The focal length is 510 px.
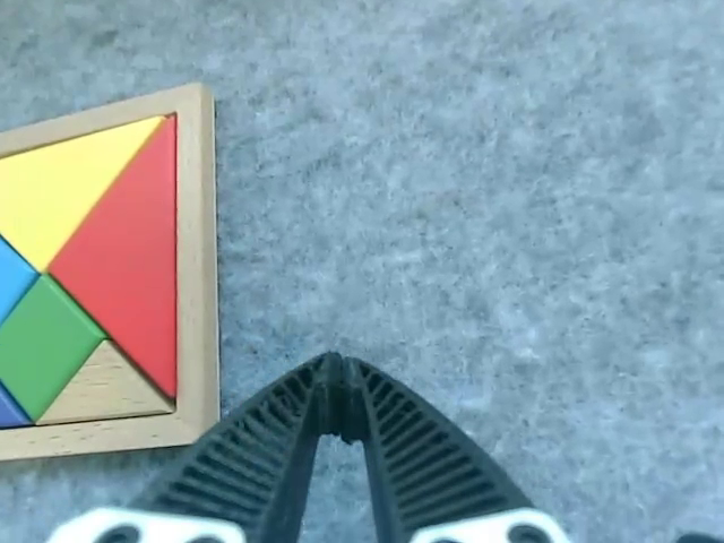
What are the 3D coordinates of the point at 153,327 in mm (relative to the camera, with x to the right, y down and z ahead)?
(-68, 17, 158)

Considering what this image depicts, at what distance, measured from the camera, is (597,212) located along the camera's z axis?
14.3 centimetres

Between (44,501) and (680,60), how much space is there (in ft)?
0.774

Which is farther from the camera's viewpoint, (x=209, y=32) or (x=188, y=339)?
(x=209, y=32)

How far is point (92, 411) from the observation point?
0.513 ft

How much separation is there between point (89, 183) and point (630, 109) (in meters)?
0.175

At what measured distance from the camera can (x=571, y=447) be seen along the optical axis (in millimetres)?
131

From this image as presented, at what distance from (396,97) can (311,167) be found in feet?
0.118

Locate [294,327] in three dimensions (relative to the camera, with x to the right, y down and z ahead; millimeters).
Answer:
(-25, 17, 157)

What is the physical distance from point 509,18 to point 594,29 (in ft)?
0.086

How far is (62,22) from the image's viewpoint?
21.5cm

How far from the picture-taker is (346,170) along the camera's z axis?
0.165 m

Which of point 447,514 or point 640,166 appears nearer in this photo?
point 447,514

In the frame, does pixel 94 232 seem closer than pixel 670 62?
No

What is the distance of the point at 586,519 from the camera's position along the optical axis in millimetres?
126

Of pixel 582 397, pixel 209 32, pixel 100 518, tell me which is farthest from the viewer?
pixel 209 32

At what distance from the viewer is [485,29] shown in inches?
6.50

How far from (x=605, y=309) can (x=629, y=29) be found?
85 millimetres

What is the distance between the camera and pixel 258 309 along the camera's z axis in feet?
0.528

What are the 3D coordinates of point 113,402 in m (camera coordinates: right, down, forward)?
(-0.079, 0.039, 0.155)

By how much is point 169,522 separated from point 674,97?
0.159m

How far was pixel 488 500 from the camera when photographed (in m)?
0.082

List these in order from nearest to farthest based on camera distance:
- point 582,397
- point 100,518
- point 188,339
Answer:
point 100,518 < point 582,397 < point 188,339
